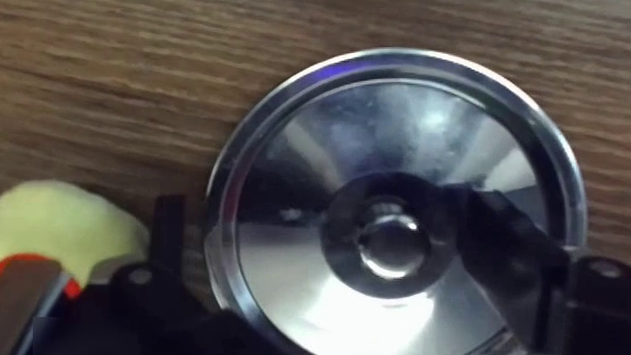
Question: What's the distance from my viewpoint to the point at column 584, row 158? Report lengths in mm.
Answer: around 170 mm

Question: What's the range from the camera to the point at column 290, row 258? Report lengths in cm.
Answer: around 17.2 cm

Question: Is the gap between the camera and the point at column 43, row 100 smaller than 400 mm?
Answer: yes

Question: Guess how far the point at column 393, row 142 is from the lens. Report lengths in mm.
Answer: around 167 mm

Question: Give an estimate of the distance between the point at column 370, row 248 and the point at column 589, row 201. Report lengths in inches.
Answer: around 2.1 in

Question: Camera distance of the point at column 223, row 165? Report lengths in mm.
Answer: around 166 mm

